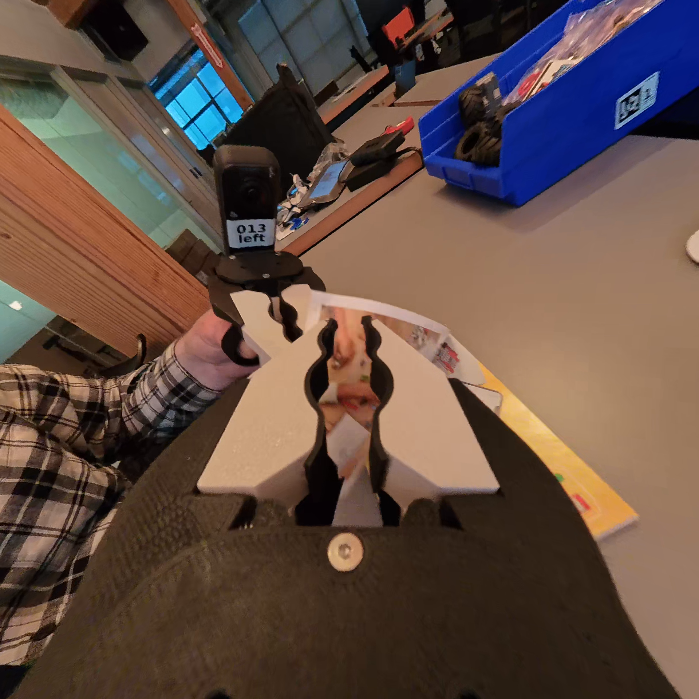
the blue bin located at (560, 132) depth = 30.1 cm.
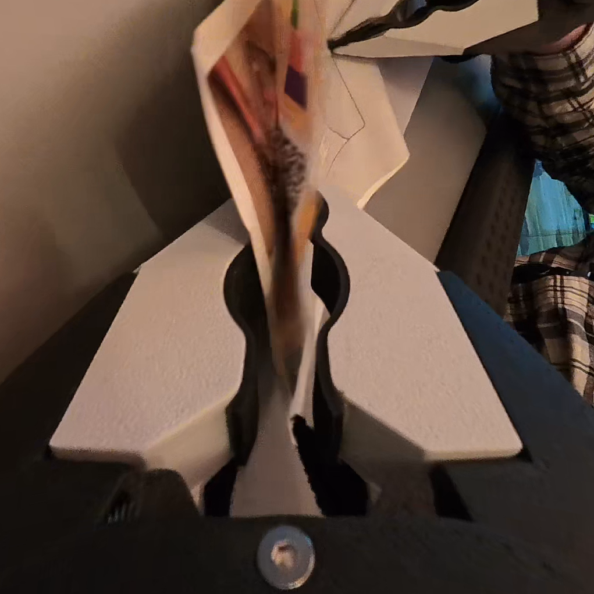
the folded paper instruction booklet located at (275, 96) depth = 11.2 cm.
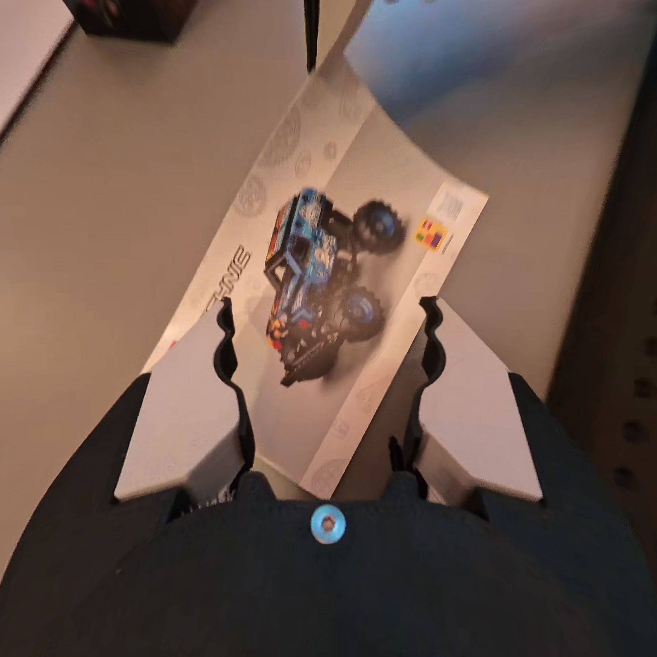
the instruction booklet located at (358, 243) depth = 17.5 cm.
